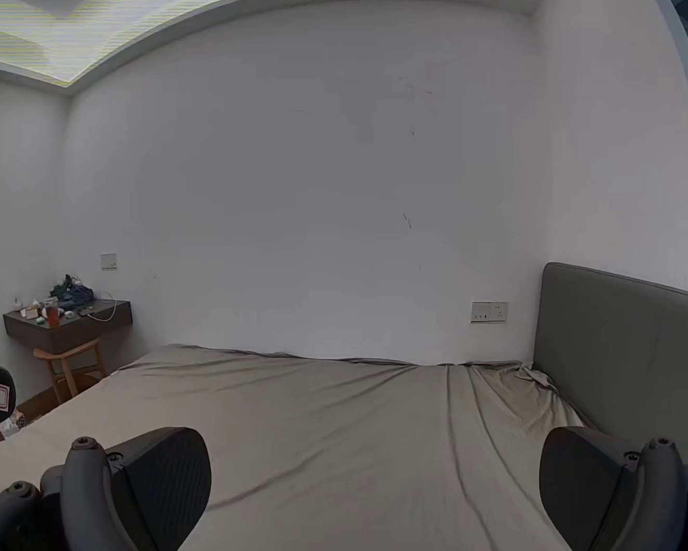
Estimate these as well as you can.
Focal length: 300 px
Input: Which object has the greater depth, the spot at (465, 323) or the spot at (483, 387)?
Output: spot at (465, 323)
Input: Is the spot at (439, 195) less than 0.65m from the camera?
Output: Nope
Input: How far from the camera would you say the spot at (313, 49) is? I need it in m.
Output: 1.20
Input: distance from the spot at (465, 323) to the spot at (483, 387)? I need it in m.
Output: 0.32
